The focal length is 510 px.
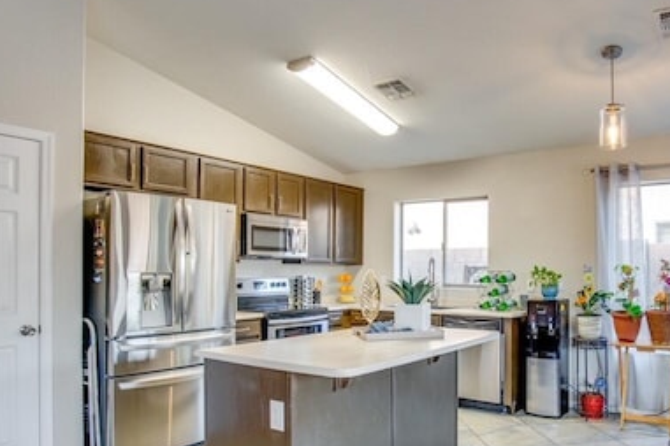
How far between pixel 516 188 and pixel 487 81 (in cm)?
147

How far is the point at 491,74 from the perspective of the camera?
3805mm

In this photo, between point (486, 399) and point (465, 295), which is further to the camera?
point (465, 295)

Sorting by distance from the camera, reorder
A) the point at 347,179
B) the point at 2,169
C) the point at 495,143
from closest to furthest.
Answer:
the point at 2,169
the point at 495,143
the point at 347,179

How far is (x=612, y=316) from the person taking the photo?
3882 millimetres

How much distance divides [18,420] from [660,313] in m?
4.35

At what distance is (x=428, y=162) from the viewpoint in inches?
220

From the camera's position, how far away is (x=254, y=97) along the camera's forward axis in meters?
4.90

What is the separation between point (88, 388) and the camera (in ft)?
11.7

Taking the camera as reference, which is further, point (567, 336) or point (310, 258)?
point (310, 258)

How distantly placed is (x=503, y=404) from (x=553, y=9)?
323 cm

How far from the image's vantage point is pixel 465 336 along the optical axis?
286 centimetres

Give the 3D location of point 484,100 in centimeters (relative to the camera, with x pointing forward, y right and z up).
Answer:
(418, 125, 101)

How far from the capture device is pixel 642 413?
3.92m

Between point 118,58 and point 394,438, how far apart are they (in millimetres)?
3748

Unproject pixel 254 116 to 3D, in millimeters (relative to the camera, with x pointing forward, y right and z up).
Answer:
(5277, -729, 1008)

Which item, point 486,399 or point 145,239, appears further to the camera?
point 486,399

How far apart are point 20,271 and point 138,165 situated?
1.30m

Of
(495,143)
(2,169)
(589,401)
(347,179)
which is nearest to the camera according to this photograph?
(2,169)

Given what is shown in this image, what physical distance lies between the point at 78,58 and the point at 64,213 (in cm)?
100

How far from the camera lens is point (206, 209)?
13.3 feet

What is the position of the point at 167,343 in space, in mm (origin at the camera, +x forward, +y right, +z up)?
(3756, -1120, -846)

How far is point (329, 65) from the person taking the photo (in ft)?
13.4
